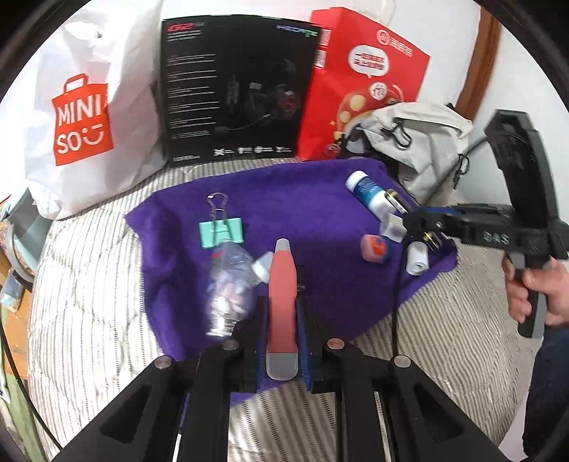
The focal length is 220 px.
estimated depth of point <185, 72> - 0.187 meters
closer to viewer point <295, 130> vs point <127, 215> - Point <127, 215>
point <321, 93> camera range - 0.256 meters
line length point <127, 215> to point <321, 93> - 0.300 meters
